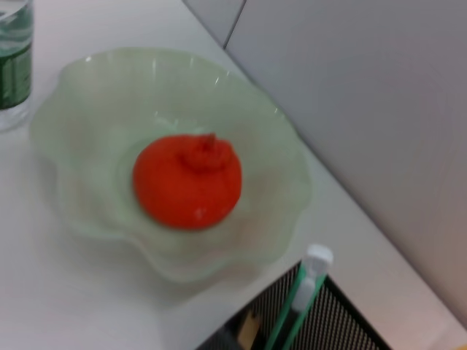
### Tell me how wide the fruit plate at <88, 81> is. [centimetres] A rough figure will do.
22 cm

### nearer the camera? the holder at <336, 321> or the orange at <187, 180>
the holder

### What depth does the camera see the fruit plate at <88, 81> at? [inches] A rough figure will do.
14 in

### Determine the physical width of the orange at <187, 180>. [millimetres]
86 mm

